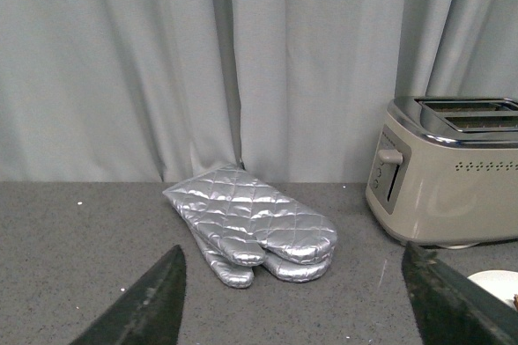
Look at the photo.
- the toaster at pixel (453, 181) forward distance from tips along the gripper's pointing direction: 0.32 m
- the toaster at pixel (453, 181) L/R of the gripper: right
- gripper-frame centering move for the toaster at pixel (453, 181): 0.25 m to the right, 0.15 m down
